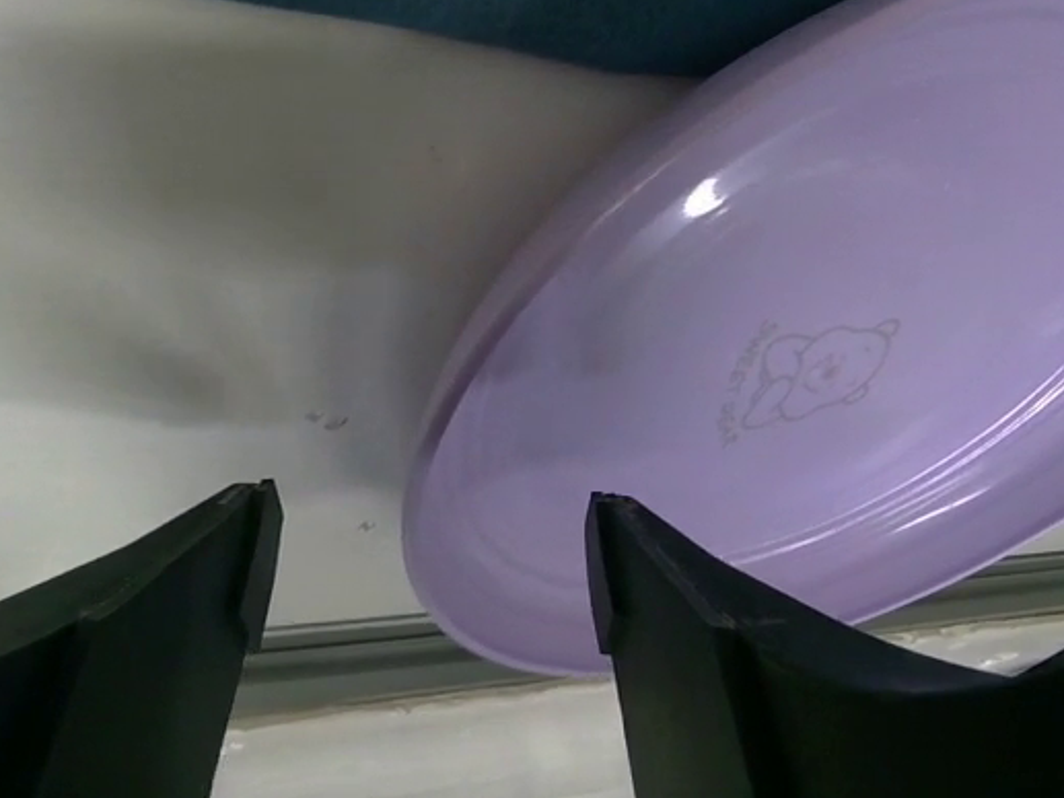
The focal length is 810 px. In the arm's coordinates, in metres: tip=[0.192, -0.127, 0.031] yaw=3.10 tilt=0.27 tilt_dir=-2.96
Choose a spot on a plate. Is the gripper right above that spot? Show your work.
Plate: at (813, 325)
Where the gripper would land: (400, 417)
Gap right in the image ≈ 0.091 m
Gap up in the image ≈ 0.007 m
Image right, in the arm's axes = (cos(yaw), sin(yaw)) = (cos(3.10), sin(3.10)) = (-0.999, 0.042)
Image up, in the arm's axes = (-sin(yaw), cos(yaw)) = (-0.042, -0.999)
Move = gap right · image right + gap up · image up = 0.091 · (-0.999, 0.042) + 0.007 · (-0.042, -0.999) = (-0.091, -0.003) m
Target = tip + move = (0.192, -0.127) + (-0.091, -0.003) = (0.101, -0.130) m
Length of the move = √((-0.091)² + (-0.003)²) = 0.091 m
Lined up (within 0.02 m)? 0.091 ≥ 0.02, so no
